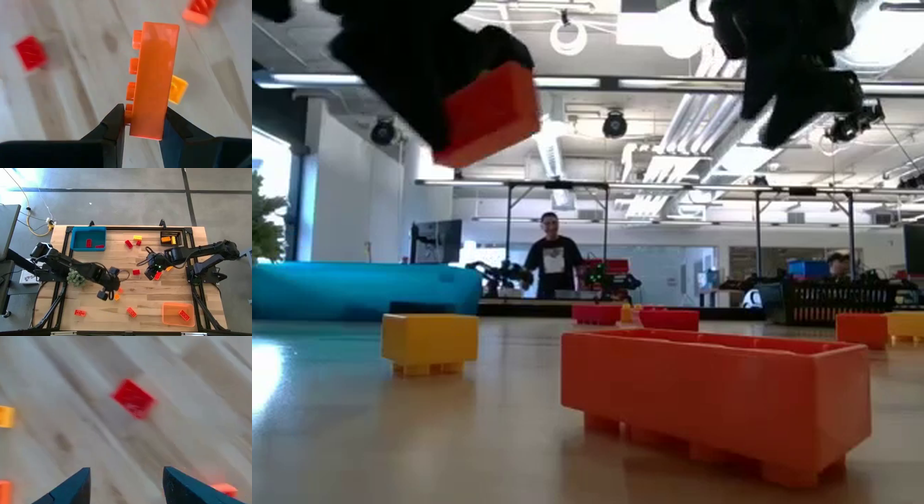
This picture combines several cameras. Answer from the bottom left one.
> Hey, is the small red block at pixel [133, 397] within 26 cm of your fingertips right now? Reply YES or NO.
YES.
